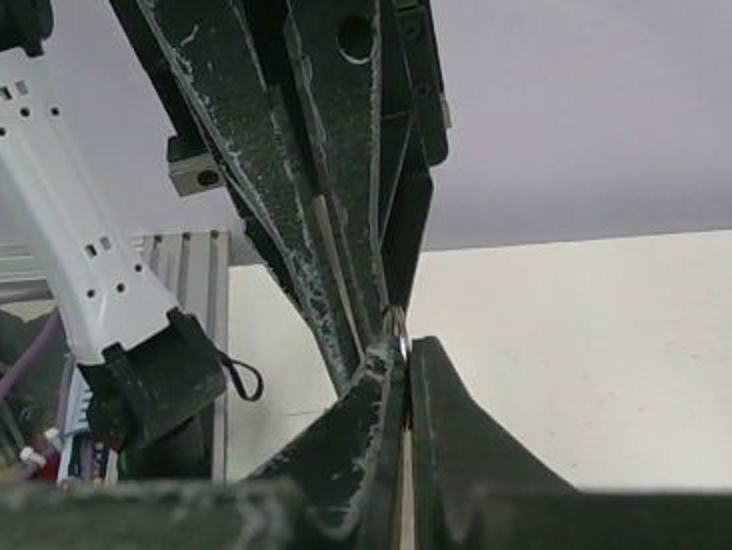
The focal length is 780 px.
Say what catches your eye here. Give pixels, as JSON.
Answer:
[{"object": "thin silvery keyring", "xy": [401, 345]}]

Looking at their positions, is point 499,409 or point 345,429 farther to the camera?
point 499,409

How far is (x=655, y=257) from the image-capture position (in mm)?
825

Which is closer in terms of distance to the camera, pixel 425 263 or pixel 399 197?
pixel 399 197

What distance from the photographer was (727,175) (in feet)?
2.933

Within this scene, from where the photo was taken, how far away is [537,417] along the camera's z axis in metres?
0.655

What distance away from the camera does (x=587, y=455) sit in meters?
0.622

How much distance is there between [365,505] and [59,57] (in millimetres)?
742

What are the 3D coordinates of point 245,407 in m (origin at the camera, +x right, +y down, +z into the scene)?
(-0.101, 0.111, 0.667)

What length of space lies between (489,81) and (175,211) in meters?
0.357

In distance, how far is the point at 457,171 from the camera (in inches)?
33.37

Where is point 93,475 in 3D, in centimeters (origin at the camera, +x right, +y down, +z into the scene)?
(-21.0, 15.4, 61.6)

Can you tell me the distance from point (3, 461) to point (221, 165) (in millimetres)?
598

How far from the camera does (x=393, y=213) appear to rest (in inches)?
7.84

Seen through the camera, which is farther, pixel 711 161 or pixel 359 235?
pixel 711 161

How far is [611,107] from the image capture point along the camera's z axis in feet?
2.685

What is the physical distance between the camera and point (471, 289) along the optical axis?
78.6 cm

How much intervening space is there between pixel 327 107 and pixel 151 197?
70.6cm
